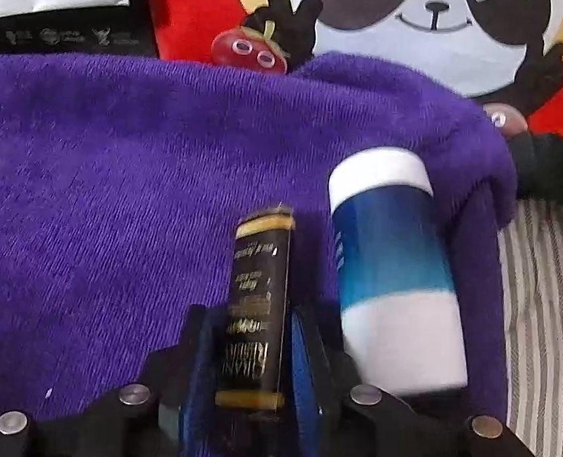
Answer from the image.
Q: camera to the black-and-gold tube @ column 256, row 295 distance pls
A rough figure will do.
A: Looks like 12cm.
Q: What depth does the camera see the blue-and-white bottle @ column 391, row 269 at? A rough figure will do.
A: About 11cm.
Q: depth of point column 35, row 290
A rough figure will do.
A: 13cm.
